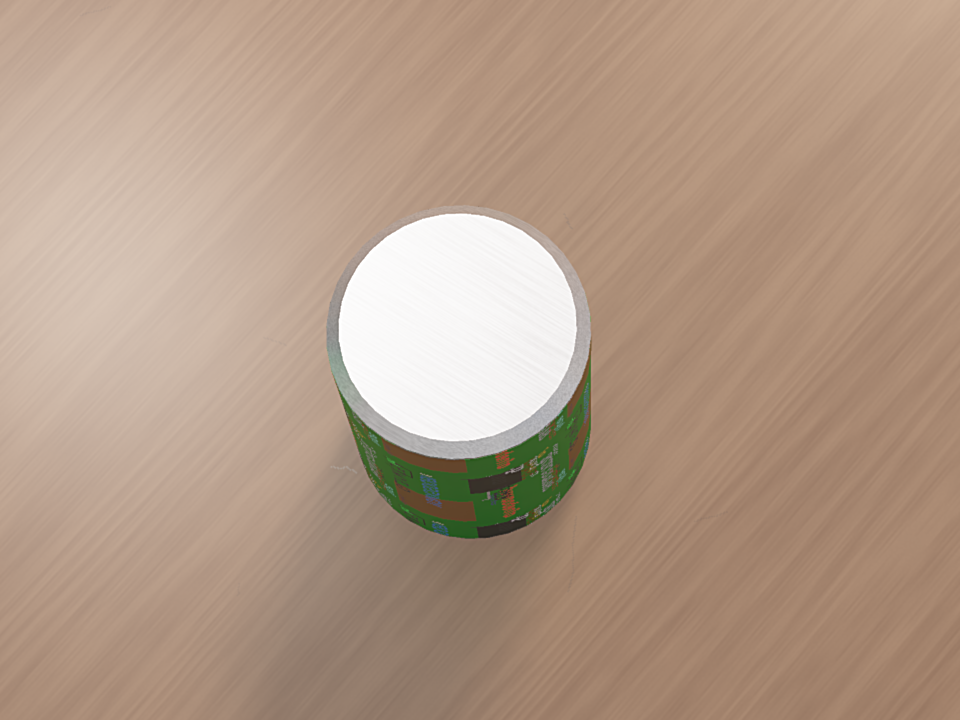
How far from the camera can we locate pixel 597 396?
83.9cm

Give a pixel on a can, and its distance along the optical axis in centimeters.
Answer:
(464, 369), 72.9 centimeters

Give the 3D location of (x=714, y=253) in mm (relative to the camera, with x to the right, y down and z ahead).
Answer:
(76, -34, 851)

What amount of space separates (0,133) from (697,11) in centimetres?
23.4

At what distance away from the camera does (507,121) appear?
2.844 ft

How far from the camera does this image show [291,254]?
857 millimetres

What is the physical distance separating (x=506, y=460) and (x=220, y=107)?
0.198 metres

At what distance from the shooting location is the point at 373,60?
875 millimetres

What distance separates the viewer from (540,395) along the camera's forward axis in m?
0.726

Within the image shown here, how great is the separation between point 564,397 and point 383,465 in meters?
0.068

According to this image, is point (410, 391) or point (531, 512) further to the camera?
point (531, 512)

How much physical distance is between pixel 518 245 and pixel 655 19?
16.6cm

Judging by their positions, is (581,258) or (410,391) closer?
(410,391)

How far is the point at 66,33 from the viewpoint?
2.893 feet

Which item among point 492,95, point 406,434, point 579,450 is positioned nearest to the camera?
point 406,434

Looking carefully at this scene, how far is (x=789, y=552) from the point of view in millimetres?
823

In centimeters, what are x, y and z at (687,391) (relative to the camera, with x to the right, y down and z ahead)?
(6.6, 1.0, 83.9)

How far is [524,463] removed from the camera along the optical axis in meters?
0.749
